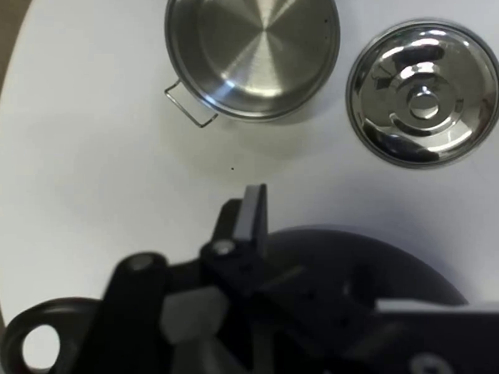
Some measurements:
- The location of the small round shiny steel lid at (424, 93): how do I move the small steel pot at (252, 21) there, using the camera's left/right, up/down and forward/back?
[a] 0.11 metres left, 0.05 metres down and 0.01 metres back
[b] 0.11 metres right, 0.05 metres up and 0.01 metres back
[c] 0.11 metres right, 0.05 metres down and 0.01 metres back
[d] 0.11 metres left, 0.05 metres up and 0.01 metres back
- [c] 0.11 metres right, 0.05 metres down and 0.01 metres back
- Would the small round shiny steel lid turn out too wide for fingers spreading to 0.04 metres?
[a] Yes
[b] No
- [a] Yes
